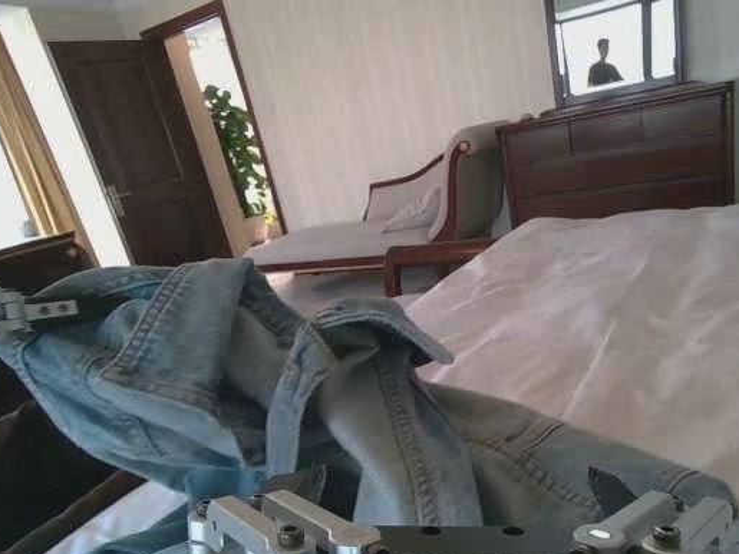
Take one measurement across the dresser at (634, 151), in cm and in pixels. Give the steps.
Actual size ≈ 114.9 cm
Endpoints: (504, 165), (733, 141)
Apparent size = √((733 − 504)² + (165 − 141)²) = 230 px
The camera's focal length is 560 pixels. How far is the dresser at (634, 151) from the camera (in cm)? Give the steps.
Depth = focal length × actual size / apparent size = 560 × 114.9 / 230 = 279.8 cm
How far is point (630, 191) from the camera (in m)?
2.941
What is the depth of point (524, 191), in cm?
320.4
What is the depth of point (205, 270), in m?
0.381
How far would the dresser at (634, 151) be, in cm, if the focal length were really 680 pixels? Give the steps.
Depth = focal length × actual size / apparent size = 680 × 114.9 / 230 = 339.7 cm
